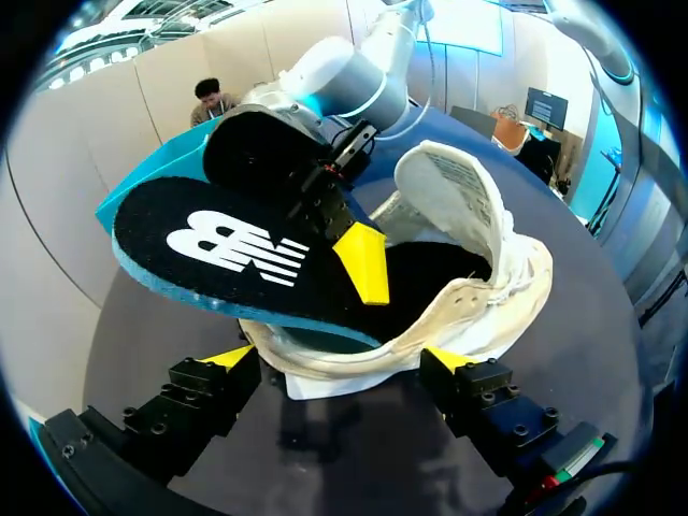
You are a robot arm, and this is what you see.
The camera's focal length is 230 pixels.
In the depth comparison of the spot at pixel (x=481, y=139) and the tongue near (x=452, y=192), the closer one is the tongue near (x=452, y=192).
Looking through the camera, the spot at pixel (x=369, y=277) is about 4.3 inches away.
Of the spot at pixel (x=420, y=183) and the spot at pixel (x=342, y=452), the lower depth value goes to the spot at pixel (x=420, y=183).
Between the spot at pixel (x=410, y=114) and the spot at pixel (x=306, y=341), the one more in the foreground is the spot at pixel (x=306, y=341).
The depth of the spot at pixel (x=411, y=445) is 5.1 inches.
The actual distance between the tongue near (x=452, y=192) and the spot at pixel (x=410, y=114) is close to 30.4 inches.
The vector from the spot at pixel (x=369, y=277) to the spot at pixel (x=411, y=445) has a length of 5.6 inches.
